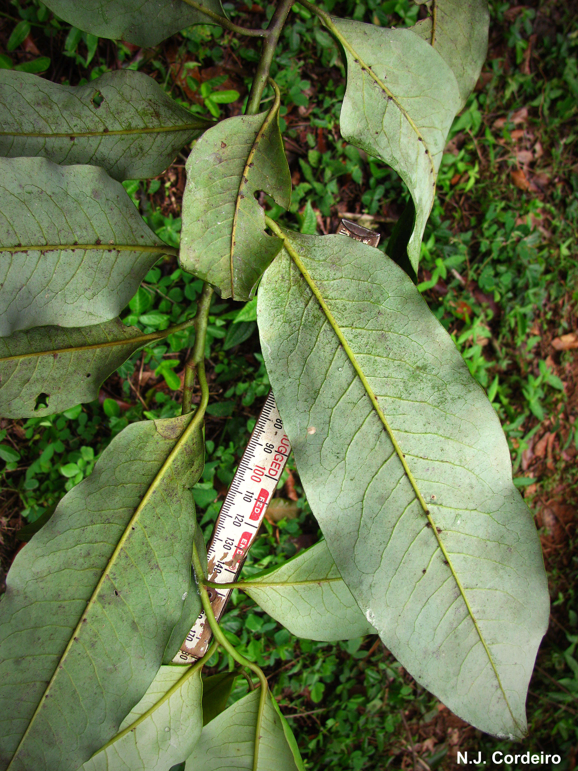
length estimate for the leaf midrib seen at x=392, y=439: 8.1 inches
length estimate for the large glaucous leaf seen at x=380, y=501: 7.6 inches
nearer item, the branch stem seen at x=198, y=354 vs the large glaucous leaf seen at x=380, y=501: the large glaucous leaf
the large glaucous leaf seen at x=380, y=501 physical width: 2.8 inches
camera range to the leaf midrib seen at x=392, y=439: 8.5 inches
